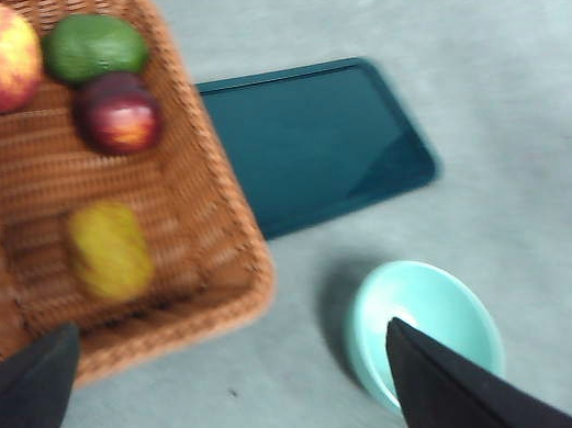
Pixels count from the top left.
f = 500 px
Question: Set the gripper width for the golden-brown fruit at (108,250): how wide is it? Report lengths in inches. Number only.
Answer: 1.9

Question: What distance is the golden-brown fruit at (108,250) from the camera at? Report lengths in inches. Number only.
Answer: 12.6

